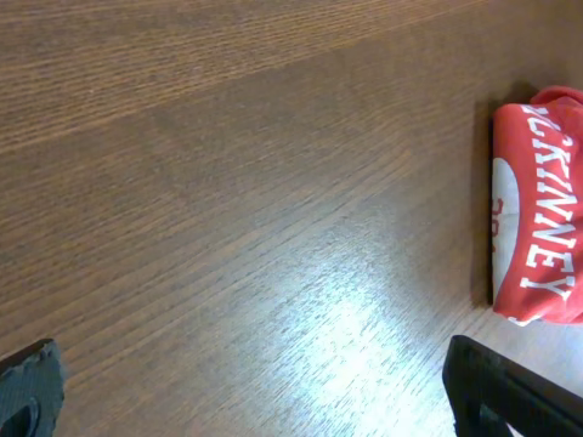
Question: Along the approach axis only, how far from the fingertips to the red cloth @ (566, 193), in m? Number only.
Answer: 0.268

Question: teleop check: sideways distance from claw to the red cloth, in m? Number only. Count right as positive.
Answer: 0.290

